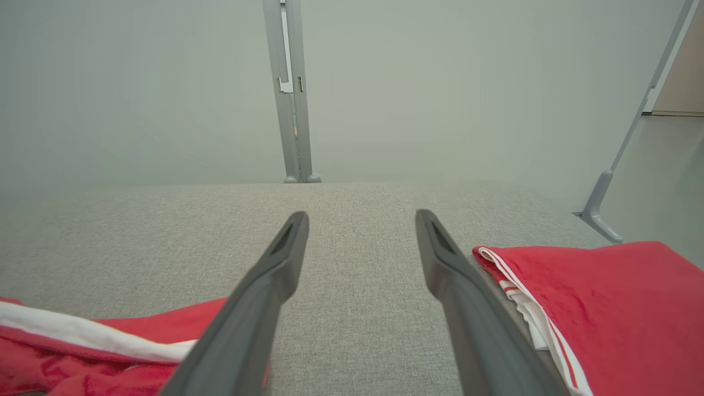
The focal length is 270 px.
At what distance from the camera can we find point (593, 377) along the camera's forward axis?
0.175 m

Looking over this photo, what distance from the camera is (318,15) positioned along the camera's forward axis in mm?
594

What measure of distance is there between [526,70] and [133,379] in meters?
0.887

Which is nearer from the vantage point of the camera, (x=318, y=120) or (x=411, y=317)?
(x=411, y=317)

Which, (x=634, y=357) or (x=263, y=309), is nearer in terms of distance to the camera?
(x=263, y=309)

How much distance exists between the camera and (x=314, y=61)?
641 millimetres

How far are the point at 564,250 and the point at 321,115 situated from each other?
58.8 centimetres

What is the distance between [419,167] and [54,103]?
3.170 feet

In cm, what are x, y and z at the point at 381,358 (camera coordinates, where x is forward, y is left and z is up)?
(20.2, -2.3, -12.1)

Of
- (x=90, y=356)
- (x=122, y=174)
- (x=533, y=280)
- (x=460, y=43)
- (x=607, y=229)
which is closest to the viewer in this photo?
(x=90, y=356)

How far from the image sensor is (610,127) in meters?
0.763

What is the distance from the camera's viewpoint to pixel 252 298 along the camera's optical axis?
0.070 m

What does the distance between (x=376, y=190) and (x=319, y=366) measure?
0.935ft

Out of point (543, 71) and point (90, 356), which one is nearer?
point (90, 356)

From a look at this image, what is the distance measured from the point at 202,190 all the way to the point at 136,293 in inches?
9.04

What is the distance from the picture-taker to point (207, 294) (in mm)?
245

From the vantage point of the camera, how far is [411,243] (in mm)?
313

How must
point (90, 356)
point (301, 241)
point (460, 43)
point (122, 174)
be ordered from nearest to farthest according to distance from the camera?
point (301, 241) < point (90, 356) < point (460, 43) < point (122, 174)

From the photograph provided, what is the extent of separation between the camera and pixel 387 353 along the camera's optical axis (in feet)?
0.671

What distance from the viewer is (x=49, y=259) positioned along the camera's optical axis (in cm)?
28.2

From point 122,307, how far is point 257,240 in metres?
0.132

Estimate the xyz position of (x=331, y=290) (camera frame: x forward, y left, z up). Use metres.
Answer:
(0.251, 0.018, -0.087)

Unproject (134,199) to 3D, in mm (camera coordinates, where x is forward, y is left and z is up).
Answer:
(407, 332, -4)
